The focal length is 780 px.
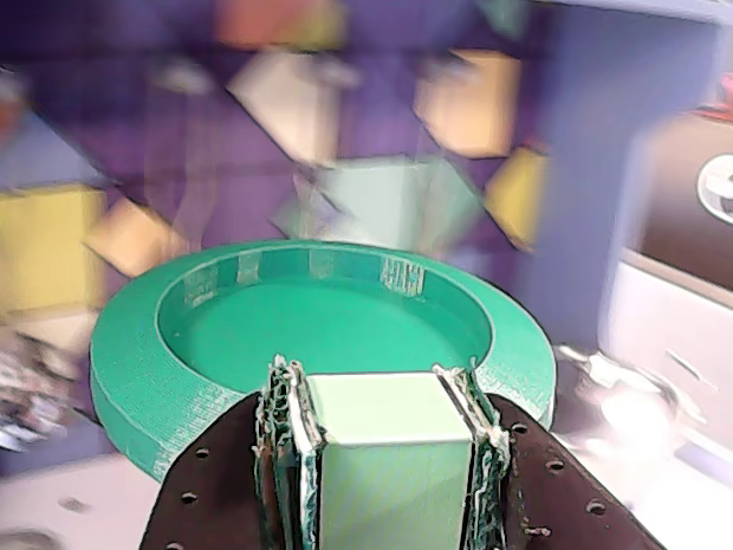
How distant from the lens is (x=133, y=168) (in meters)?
0.330

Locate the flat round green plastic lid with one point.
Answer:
(313, 314)

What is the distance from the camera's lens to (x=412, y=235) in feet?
1.374

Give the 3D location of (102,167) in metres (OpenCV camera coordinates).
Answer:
(-0.111, -0.045, 0.322)

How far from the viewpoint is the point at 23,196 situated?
30.7 cm

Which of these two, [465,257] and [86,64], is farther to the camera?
[465,257]

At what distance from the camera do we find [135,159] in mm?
329

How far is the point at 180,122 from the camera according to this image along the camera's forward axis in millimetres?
334

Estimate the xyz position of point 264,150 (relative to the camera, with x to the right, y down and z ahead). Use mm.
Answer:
(-47, -58, 360)

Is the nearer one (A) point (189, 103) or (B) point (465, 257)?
(A) point (189, 103)

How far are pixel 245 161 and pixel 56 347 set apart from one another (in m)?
0.118

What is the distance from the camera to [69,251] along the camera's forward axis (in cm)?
32.6

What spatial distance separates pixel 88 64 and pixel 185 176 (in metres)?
0.064

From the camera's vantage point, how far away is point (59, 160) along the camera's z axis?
31.1 cm

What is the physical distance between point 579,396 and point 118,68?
247 mm

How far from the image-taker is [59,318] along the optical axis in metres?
0.333

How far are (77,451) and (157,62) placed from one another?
0.183 meters
